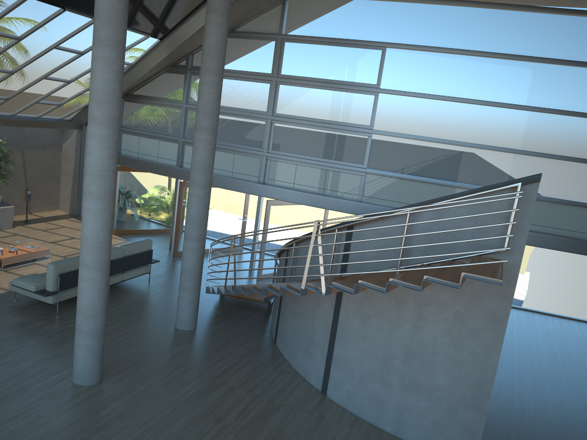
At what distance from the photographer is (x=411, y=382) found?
6460 millimetres

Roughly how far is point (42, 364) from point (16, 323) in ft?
4.97

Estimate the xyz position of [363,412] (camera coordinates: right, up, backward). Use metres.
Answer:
(0.96, -2.62, -6.91)

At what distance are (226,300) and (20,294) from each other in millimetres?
3862

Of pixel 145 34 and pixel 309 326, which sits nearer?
pixel 309 326

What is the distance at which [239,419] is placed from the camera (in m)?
6.55

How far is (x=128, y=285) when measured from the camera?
10.7 m

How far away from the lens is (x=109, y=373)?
284 inches

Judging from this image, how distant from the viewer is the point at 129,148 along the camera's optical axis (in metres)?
14.4

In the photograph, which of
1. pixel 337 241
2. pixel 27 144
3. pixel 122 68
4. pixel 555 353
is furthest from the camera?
pixel 27 144

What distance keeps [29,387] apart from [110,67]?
13.8 feet

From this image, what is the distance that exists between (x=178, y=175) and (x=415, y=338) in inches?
337

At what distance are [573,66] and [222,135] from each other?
311 inches

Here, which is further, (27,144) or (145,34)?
(27,144)

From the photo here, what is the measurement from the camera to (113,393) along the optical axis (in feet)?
22.0

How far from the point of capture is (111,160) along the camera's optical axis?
249 inches

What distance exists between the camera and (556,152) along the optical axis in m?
10.5

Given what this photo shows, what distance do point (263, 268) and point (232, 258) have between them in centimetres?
754

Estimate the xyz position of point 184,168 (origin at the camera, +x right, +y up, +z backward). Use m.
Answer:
(-2.79, 1.32, -13.05)

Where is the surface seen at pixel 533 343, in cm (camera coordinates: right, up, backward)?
(502, -258, -1062)

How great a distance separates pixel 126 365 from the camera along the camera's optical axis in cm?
749

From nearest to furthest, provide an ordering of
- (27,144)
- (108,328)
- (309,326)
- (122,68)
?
(122,68)
(309,326)
(108,328)
(27,144)

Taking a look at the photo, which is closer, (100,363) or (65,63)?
(100,363)
